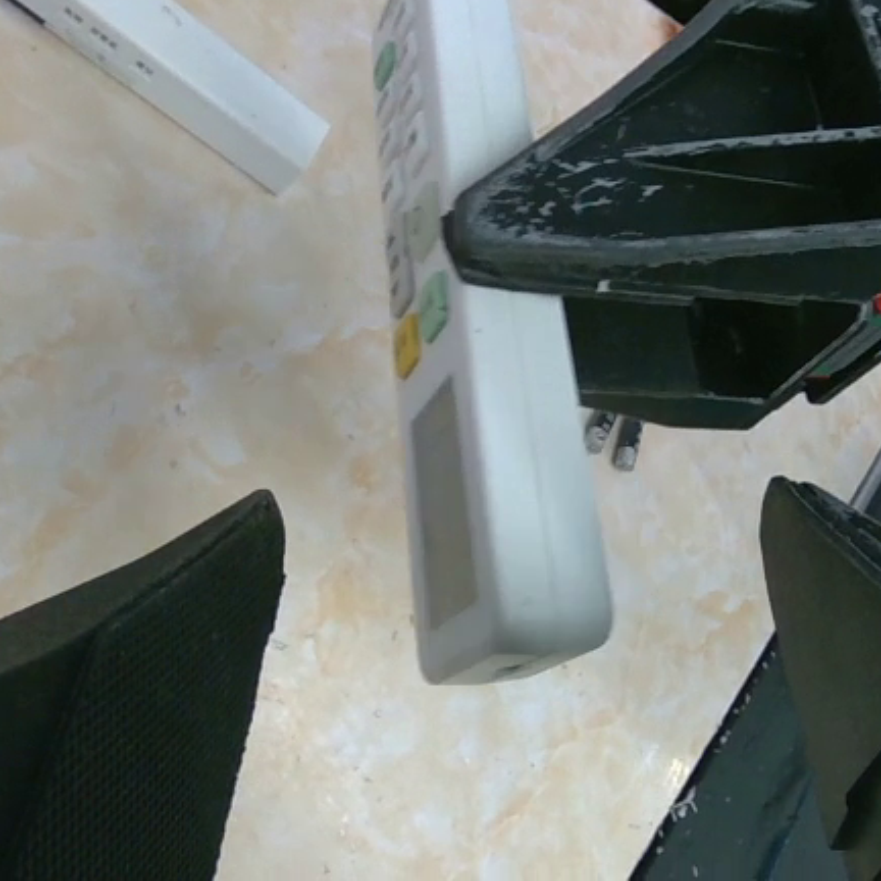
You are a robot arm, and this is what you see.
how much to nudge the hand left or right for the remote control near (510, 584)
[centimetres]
left by 0.3 cm

